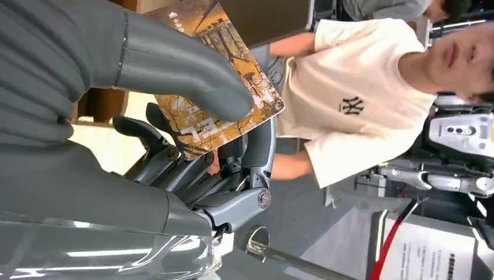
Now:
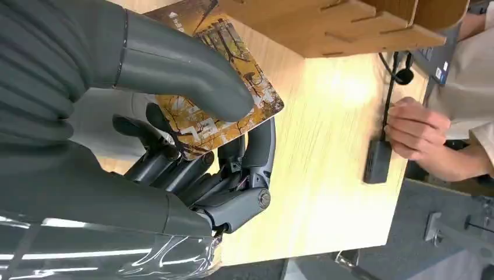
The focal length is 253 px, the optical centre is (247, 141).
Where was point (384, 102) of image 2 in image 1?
hidden
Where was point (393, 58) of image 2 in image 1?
hidden
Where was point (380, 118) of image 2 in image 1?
hidden
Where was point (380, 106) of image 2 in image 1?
hidden
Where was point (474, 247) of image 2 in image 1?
[357, 203]
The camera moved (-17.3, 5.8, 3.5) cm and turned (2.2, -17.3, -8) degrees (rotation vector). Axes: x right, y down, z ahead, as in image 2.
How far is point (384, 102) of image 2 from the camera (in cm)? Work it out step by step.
Same point in image 1: hidden, so can't triangulate
Depth by eye ≈ 40.5 cm
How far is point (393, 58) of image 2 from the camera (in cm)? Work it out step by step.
Same point in image 1: hidden, so can't triangulate
Depth by eye ≈ 38.6 cm
